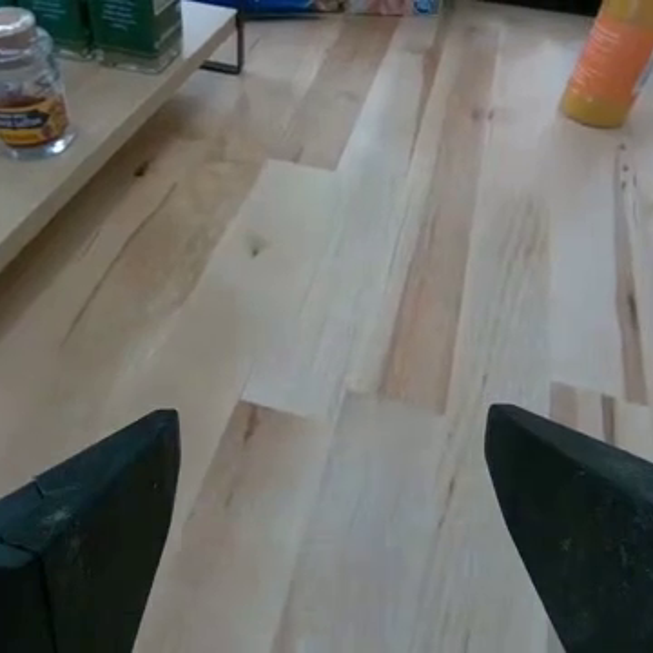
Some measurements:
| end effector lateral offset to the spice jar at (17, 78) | 12.6 centimeters to the left. |
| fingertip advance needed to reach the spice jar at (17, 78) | 19.0 centimeters. |
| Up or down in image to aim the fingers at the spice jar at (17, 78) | Up. |
